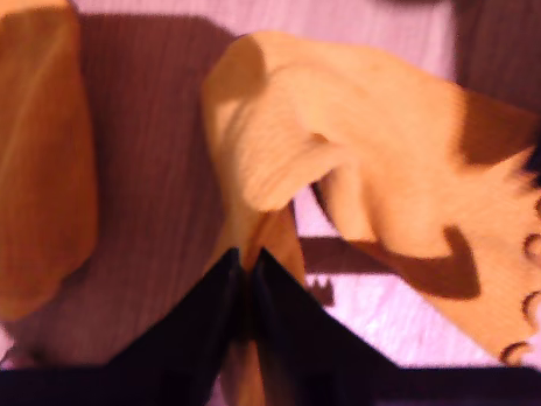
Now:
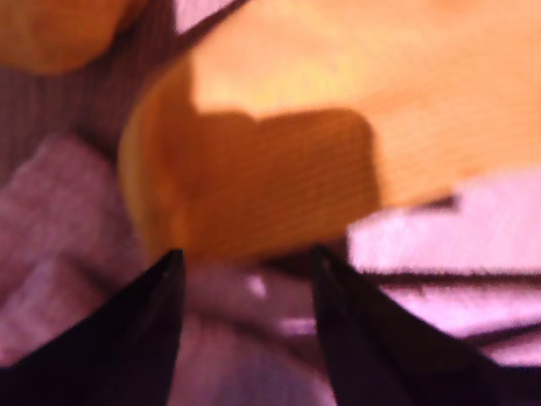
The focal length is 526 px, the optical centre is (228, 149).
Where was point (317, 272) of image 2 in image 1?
on the gripper
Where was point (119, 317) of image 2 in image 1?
on the gripper
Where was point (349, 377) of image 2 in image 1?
on the gripper
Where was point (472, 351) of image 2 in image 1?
on the gripper
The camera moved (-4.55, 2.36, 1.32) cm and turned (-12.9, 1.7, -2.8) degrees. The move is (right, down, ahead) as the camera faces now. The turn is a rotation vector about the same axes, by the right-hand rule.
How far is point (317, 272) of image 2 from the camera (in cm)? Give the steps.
Match in image 1: it moves with the camera, so can't triangulate
Depth ≈ 12.2 cm
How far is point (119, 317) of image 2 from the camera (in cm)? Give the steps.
Match in image 1: it moves with the camera, so can't triangulate
Depth ≈ 9.6 cm
